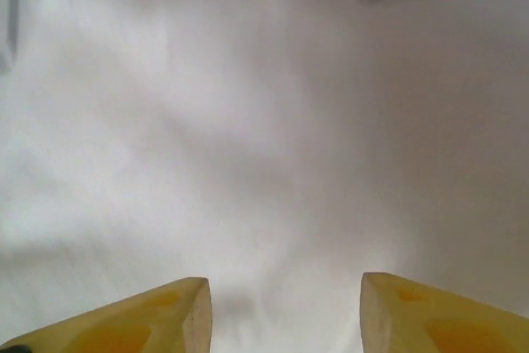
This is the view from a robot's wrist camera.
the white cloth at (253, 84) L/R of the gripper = left
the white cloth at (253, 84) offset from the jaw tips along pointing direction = 10.7 centimeters
